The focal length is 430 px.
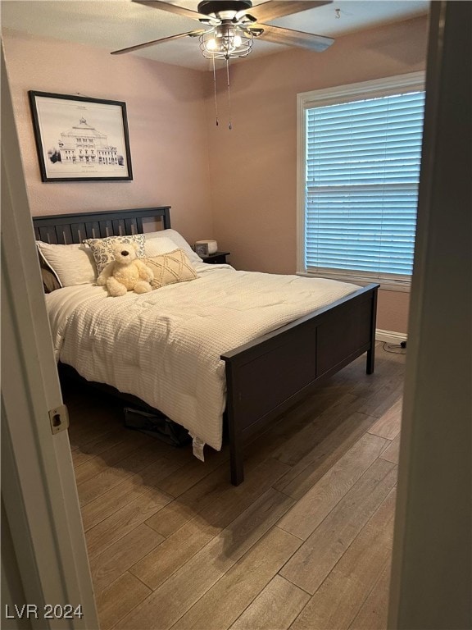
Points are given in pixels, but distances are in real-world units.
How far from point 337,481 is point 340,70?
3312 millimetres

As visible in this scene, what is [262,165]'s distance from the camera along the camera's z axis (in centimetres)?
441

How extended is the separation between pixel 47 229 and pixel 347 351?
2.54 meters

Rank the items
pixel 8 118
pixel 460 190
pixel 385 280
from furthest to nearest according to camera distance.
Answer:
pixel 385 280 > pixel 8 118 > pixel 460 190

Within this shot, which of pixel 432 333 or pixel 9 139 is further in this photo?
pixel 9 139

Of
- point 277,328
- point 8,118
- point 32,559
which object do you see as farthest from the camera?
point 277,328

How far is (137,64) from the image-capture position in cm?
399

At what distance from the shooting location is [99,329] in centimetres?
266

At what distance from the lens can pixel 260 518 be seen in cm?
200

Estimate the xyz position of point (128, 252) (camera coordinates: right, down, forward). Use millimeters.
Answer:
(-794, -462, 3197)

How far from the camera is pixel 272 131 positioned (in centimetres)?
425

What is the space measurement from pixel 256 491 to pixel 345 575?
59 centimetres

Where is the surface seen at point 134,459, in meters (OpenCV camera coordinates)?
(-0.57, 0.82, 2.46)

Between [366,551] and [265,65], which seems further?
[265,65]

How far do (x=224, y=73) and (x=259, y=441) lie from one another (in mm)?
3733

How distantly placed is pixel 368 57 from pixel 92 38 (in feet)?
7.30

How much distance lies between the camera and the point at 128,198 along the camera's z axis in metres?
4.13

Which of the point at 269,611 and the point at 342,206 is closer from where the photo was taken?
the point at 269,611

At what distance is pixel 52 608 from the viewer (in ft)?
3.41

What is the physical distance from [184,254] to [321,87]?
6.35 ft

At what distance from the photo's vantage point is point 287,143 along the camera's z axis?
419 cm

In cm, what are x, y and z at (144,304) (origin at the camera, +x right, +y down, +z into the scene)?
(-59, -7, 279)

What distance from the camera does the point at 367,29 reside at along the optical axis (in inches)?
137
